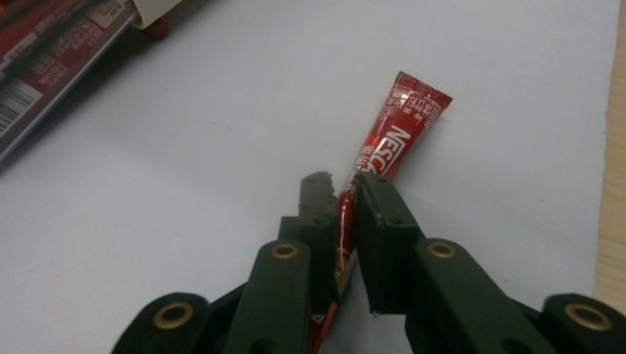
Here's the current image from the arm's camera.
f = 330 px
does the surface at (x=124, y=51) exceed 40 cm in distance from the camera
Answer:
no
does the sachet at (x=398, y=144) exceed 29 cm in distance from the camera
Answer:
no
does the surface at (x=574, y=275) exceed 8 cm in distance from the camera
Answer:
yes
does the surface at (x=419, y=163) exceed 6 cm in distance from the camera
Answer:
yes
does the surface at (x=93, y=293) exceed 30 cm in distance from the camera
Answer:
no
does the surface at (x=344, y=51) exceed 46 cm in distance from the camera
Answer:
no
